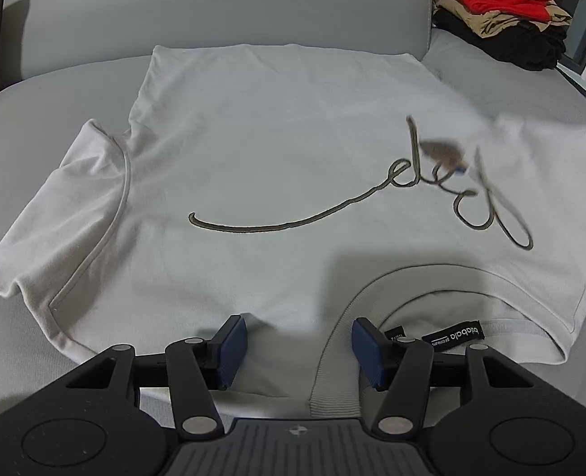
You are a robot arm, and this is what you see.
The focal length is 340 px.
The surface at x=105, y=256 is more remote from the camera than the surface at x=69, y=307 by 25 millimetres.
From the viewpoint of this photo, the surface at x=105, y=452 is 46 millimetres away.
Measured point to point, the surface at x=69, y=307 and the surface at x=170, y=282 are 58 millimetres apart.
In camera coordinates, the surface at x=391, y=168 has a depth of 272 millimetres.
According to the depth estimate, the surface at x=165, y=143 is 271 millimetres from the camera.
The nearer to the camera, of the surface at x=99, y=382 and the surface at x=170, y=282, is the surface at x=99, y=382.
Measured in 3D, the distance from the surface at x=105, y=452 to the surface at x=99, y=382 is 36 millimetres.
